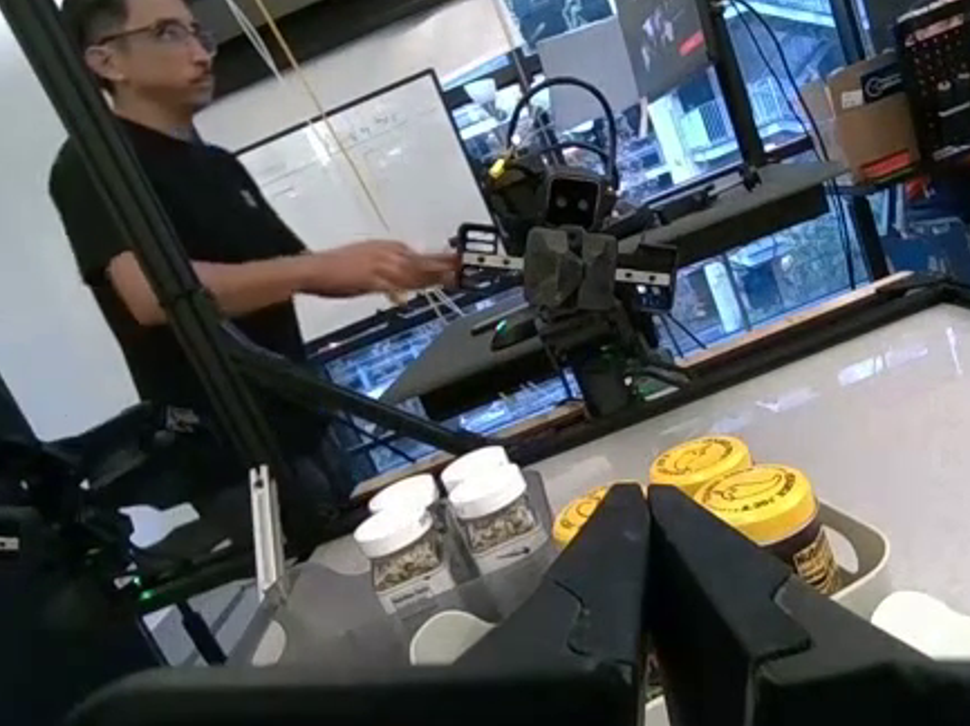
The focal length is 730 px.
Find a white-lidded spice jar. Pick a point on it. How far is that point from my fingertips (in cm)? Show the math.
Where the fingertips would meet: at (652, 514), depth ≈ 10.9 cm
White-lidded spice jar: at (397, 536), depth ≈ 42.8 cm
Forward = object depth - fingertip depth = 42.8 - 10.9 = 31.9 cm
Right of the fingertips ≈ -11.8 cm
Down from the fingertips ≈ 6.7 cm
Distance = sqrt(forward^2 + right^2 + down^2) = sqrt(31.9^2 + (-11.8)^2 + 6.7^2) = 34.7 cm
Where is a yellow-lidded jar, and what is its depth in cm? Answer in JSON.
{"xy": [760, 498], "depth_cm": 28.6}
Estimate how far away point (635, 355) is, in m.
0.775
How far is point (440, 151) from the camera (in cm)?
320.6
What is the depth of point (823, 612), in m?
0.067
